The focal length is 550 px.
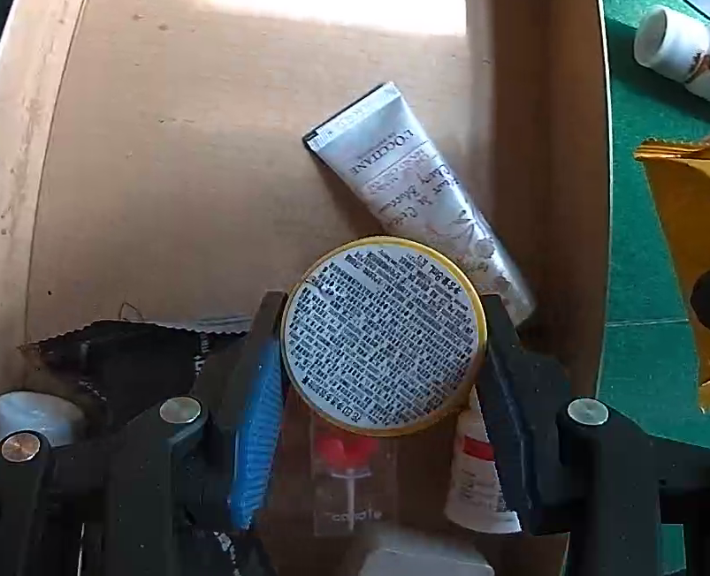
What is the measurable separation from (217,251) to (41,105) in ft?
0.265

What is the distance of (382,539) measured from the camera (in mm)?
161

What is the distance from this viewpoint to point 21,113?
0.149 metres

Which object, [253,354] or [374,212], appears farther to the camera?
[374,212]

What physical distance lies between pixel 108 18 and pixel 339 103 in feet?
0.289

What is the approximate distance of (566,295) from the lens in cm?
16.9

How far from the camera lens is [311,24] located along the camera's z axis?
6.48 inches

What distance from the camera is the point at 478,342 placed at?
99 millimetres

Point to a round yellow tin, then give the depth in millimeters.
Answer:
(384, 337), 100 millimeters

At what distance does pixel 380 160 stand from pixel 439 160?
1.9cm

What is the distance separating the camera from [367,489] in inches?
6.70

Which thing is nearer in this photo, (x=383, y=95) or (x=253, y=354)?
(x=253, y=354)

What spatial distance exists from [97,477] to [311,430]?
0.100 meters

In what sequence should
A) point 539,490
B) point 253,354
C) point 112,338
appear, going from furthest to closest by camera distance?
point 112,338 → point 253,354 → point 539,490

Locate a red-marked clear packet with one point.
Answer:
[347, 473]

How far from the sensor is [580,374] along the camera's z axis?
0.160 m

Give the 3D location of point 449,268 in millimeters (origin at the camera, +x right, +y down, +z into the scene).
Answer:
(17, -4, 100)

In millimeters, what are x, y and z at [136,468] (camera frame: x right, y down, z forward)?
(-31, 27, 70)

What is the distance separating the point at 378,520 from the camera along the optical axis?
17.1 cm

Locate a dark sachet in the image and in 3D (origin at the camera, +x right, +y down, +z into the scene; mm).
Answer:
[120, 356], at (-65, 21, 143)

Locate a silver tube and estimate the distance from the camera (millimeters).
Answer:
(417,184), 167 millimeters

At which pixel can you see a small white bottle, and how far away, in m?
(475,473), 0.159 m
